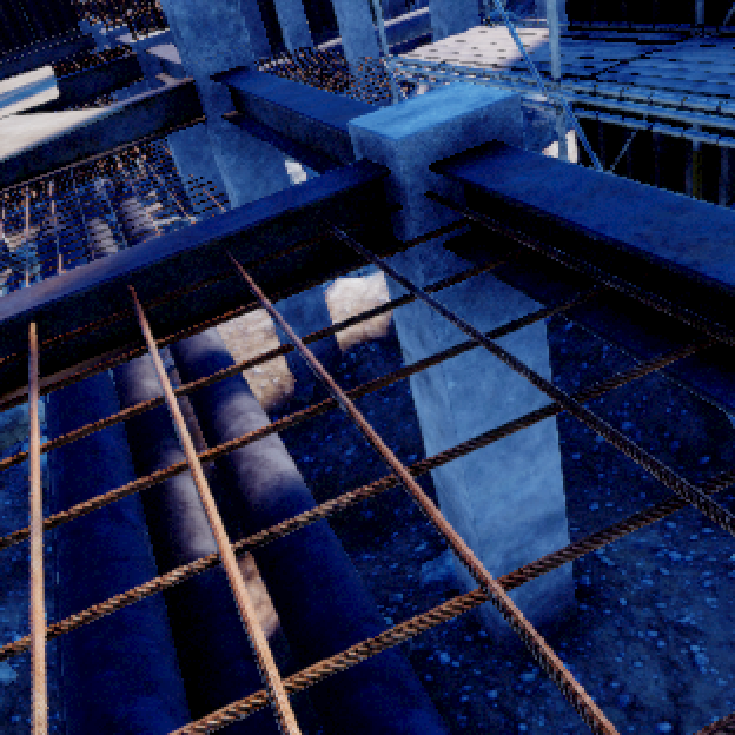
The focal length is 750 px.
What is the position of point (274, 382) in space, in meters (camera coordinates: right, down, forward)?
(-1.22, 0.26, 9.79)

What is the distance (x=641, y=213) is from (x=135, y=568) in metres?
3.87

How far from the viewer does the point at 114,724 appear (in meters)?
3.64

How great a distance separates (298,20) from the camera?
22266 mm

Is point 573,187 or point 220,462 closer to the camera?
point 573,187

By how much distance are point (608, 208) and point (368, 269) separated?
10.1 m

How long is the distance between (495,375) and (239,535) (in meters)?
5.15

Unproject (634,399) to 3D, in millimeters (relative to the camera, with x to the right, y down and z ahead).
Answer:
(2442, 340, 7020)

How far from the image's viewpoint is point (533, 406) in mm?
4250

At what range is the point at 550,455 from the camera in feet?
14.6

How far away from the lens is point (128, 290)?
134 inches

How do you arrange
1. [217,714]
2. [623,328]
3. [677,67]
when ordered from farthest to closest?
1. [677,67]
2. [623,328]
3. [217,714]

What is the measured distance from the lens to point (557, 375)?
7565 mm

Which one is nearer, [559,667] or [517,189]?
[559,667]

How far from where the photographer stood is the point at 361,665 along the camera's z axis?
4.42m

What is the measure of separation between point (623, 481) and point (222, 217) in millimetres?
4471

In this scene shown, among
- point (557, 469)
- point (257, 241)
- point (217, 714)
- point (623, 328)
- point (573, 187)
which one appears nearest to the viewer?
point (217, 714)

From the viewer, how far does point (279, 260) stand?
12.1 ft

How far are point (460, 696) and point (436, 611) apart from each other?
3.81 metres

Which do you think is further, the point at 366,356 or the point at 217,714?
the point at 366,356

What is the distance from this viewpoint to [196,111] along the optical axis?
8.09 meters

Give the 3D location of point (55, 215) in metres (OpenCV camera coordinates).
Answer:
(-5.53, -2.58, 13.66)

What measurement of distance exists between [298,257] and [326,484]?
478cm
